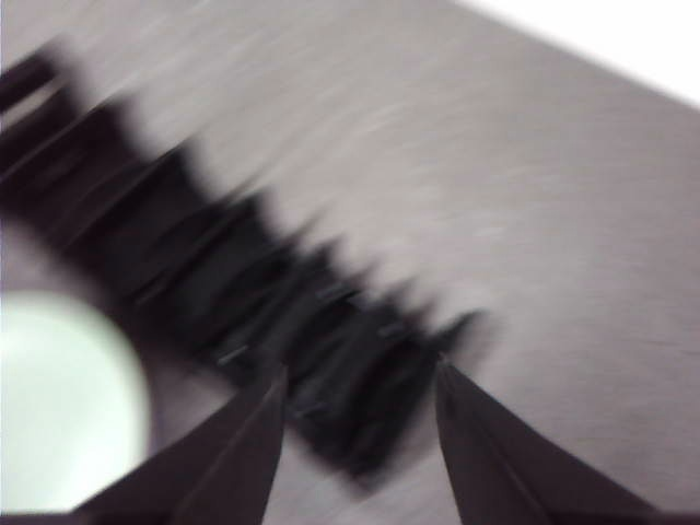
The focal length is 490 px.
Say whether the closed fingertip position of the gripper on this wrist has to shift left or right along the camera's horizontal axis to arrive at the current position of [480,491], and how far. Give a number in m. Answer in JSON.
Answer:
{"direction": "right", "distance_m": 0.021}

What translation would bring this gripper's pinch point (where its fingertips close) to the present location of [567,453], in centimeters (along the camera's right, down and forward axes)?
(3.3, 0.1, -4.3)

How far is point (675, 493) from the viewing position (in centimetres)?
33.7

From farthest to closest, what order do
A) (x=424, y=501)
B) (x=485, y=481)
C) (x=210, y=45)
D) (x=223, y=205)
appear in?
(x=210, y=45) → (x=223, y=205) → (x=424, y=501) → (x=485, y=481)

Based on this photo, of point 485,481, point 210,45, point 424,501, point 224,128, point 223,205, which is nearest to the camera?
point 485,481

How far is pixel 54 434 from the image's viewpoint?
0.327 m

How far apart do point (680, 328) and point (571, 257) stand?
0.100m

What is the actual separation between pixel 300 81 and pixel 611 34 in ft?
1.143

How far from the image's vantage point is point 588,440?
1.158 feet

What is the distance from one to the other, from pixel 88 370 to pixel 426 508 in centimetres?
25.0

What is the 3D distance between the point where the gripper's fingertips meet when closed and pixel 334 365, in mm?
239

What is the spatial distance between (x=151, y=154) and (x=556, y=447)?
44.6cm

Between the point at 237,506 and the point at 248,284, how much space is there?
0.281 meters

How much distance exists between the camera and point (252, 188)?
17.50 inches

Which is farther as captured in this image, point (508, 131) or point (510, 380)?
point (508, 131)

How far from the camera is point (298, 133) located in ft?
1.581

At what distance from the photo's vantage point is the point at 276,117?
491mm

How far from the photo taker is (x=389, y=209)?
1.459 feet

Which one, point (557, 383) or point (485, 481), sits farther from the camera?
point (557, 383)

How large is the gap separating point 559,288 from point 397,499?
0.215 meters

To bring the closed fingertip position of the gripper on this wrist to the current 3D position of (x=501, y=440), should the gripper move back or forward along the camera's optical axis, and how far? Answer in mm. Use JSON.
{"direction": "back", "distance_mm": 40}

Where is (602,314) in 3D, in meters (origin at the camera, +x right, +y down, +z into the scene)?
(0.199, 0.044, 0.404)

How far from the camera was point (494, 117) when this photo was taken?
20.18 inches

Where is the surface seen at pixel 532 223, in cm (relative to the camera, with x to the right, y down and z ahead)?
(15.7, -3.4, 44.7)

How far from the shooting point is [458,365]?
0.374 meters

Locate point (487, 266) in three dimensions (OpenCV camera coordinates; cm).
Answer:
(11.0, 0.5, 42.1)

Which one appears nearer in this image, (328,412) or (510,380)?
(328,412)
